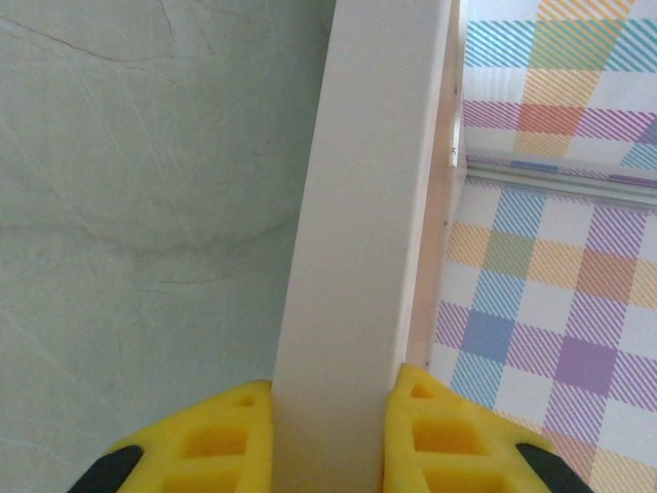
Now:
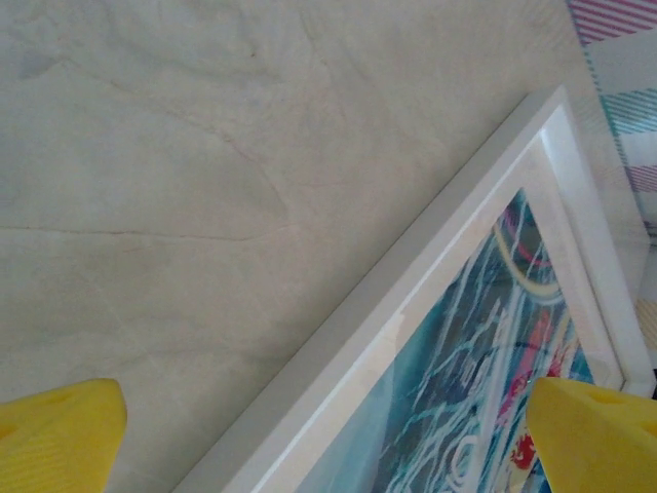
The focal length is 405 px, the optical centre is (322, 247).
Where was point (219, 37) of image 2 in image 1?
out of view
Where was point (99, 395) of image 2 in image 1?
on the gripper
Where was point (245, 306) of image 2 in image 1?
[113, 169]
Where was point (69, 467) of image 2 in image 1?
on the gripper
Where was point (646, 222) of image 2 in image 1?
[464, 155]
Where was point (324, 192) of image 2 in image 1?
[223, 24]
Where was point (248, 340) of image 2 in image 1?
[118, 221]
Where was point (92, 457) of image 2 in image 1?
on the gripper
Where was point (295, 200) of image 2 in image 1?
[184, 22]
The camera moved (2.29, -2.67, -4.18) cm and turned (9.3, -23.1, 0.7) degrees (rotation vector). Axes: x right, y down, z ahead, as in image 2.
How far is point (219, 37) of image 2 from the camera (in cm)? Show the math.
Same point in image 1: out of view, so can't triangulate
Estimated depth ≈ 14.8 cm
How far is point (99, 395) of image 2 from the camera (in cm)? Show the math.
Same point in image 1: it moves with the camera, so can't triangulate
Estimated depth ≈ 8.3 cm
